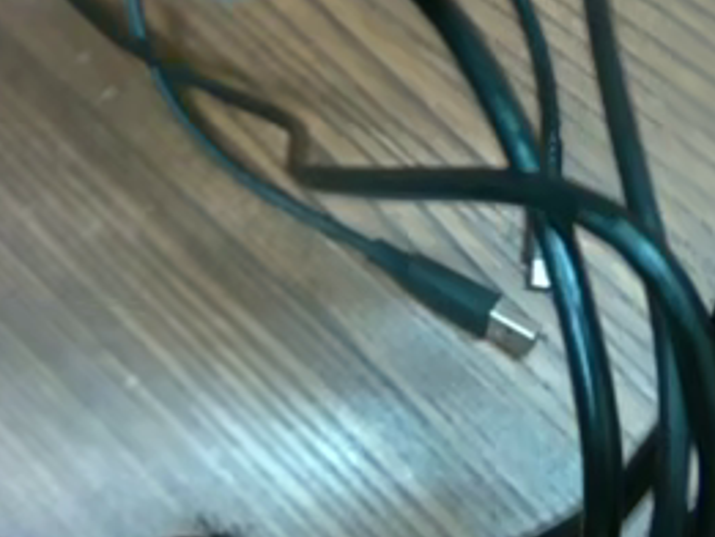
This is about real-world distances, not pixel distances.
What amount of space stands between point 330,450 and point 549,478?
0.06 m

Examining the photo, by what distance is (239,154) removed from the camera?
250 millimetres

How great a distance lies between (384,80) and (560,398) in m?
0.10

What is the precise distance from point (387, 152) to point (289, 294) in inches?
1.90

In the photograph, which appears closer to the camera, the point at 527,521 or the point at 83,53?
the point at 527,521

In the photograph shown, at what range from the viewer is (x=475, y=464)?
227 mm

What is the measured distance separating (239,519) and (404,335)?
0.200ft

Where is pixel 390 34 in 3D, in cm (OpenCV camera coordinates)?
(1.0, -6.8, 25.9)

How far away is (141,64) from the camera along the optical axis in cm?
25.8

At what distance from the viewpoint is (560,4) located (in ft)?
0.86

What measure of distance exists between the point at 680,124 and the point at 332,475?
5.50 inches

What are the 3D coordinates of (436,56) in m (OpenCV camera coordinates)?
(0.024, -0.062, 0.257)

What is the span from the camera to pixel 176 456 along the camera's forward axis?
9.02 inches

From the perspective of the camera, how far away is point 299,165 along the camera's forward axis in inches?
9.80

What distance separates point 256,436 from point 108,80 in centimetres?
10.7

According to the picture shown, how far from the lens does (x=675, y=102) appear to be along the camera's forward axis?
252mm

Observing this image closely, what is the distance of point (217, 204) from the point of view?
246mm

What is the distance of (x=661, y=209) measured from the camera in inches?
9.60

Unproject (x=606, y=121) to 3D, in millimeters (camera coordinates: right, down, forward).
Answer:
(73, -43, 251)

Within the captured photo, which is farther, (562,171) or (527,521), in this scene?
(562,171)
